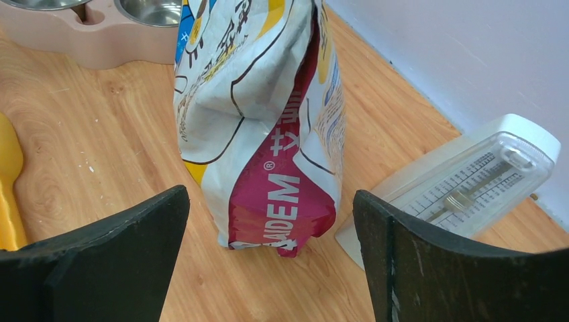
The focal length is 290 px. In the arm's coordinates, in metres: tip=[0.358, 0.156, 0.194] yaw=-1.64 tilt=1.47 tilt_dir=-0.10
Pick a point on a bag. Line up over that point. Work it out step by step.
Bag: at (260, 95)
Spot straight below the gripper: (240, 272)
Error right in the image ≈ -0.012 m, ignoring height (the point only appears right of the landing spot because of the viewpoint)
Error up in the image ≈ 0.029 m
Image right, in the arm's axes = (cos(yaw), sin(yaw)) = (cos(-1.64), sin(-1.64)) = (-0.069, -0.998)
Image up, in the arm's axes = (-sin(yaw), cos(yaw)) = (0.998, -0.069)
Move = error right × image right + error up × image up = -0.012 × (-0.069, -0.998) + 0.029 × (0.998, -0.069) = (0.030, 0.010) m
Goal = tip + move = (0.358, 0.156) + (0.030, 0.010) = (0.388, 0.166) m
Distance to move = √(0.030² + 0.010²) = 0.032 m
Lined up to begin with (within 0.02 m)? 0.032 ≥ 0.02, so no
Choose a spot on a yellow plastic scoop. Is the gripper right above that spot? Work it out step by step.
Yellow plastic scoop: at (15, 157)
Spot straight below the gripper: (240, 272)
Error right in the image ≈ -0.243 m
Error up in the image ≈ 0.099 m
Image right, in the arm's axes = (cos(yaw), sin(yaw)) = (cos(-1.64), sin(-1.64)) = (-0.069, -0.998)
Image up, in the arm's axes = (-sin(yaw), cos(yaw)) = (0.998, -0.069)
Move = error right × image right + error up × image up = -0.243 × (-0.069, -0.998) + 0.099 × (0.998, -0.069) = (0.116, 0.236) m
Goal = tip + move = (0.358, 0.156) + (0.116, 0.236) = (0.474, 0.392) m
Distance to move = √(0.116² + 0.236²) = 0.263 m
Lined up (within 0.02 m)? 0.263 ≥ 0.02, so no
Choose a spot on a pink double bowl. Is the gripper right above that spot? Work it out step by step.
Pink double bowl: at (111, 33)
Spot straight below the gripper: (240, 272)
Error right in the image ≈ -0.197 m
Error up in the image ≈ 0.283 m
Image right, in the arm's axes = (cos(yaw), sin(yaw)) = (cos(-1.64), sin(-1.64)) = (-0.069, -0.998)
Image up, in the arm's axes = (-sin(yaw), cos(yaw)) = (0.998, -0.069)
Move = error right × image right + error up × image up = -0.197 × (-0.069, -0.998) + 0.283 × (0.998, -0.069) = (0.296, 0.177) m
Goal = tip + move = (0.358, 0.156) + (0.296, 0.177) = (0.654, 0.333) m
Distance to move = √(0.296² + 0.177²) = 0.345 m
Lined up (within 0.02 m)? 0.345 ≥ 0.02, so no
